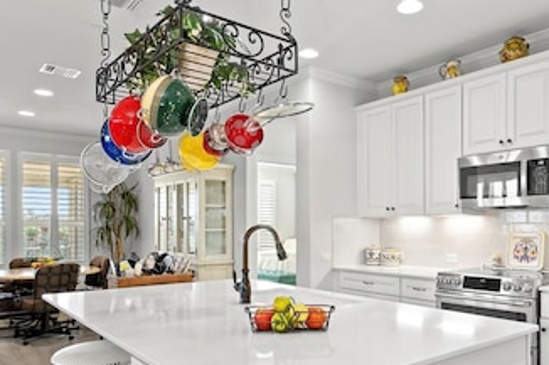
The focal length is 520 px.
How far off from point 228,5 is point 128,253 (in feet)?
20.3

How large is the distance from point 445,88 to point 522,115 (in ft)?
2.52

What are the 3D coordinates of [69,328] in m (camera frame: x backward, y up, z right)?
(-6.44, -1.81, -2.47)

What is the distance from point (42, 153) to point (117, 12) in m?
5.20

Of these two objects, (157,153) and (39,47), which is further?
(157,153)

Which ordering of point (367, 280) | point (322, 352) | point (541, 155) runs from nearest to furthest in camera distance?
1. point (322, 352)
2. point (541, 155)
3. point (367, 280)

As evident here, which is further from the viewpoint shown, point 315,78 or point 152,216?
point 152,216

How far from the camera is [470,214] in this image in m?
4.07

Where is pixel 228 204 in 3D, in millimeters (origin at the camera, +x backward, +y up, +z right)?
(-7018, -318, -592)

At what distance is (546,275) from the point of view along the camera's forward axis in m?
3.30

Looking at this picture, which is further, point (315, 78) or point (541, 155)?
point (315, 78)

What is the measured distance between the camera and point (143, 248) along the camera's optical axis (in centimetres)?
874

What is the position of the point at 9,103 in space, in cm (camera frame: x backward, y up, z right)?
(-660, 87, -306)

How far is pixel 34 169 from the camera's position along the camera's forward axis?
27.3ft

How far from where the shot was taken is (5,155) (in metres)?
8.15

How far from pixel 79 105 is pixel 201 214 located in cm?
189

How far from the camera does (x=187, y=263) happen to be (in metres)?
6.75

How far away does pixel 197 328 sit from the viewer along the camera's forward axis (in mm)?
2025

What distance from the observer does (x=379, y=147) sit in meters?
4.87

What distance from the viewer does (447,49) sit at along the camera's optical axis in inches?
169

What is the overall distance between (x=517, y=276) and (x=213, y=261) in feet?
14.3

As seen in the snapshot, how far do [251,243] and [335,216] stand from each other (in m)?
2.04

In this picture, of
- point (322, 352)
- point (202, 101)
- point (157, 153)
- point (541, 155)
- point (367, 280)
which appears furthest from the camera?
point (157, 153)
